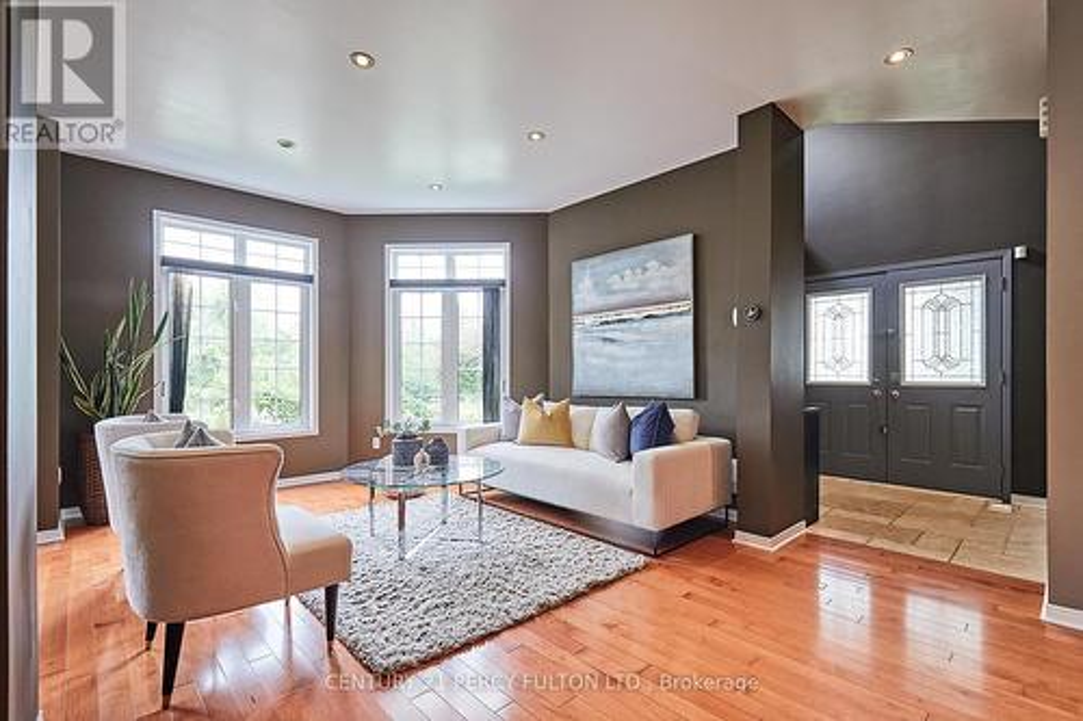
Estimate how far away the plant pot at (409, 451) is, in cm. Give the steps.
Edge pixels: (404, 434), (404, 467)
Physical size ≈ 21.6 cm
Size in pixels = 467 − 434 = 33 px
Focal length ≈ 510 px
Distance from the camera = focal length × physical size / size in pixels = 510 × 21.6 / 33 = 333.8 cm
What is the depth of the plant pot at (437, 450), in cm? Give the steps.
Edge pixels: (437, 436), (437, 467)
Physical size ≈ 20.6 cm
Size in pixels = 467 − 436 = 31 px
Distance from the camera = focal length × physical size / size in pixels = 510 × 20.6 / 31 = 338.9 cm
